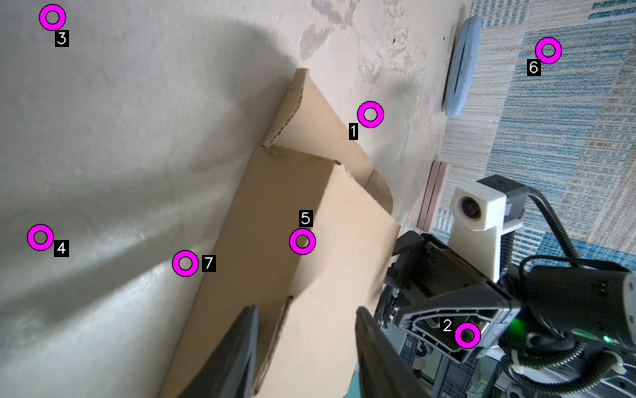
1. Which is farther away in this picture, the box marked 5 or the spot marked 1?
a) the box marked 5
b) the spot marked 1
b)
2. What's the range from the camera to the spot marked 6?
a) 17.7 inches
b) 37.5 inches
a)
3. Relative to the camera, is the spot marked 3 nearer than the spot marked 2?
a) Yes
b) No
a)
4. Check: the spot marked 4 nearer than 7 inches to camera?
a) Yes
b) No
a)
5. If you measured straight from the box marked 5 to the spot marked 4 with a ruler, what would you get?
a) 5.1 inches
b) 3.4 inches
b)
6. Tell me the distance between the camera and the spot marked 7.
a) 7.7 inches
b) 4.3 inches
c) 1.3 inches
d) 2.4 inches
b)
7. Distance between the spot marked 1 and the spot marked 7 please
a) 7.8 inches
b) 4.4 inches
a)
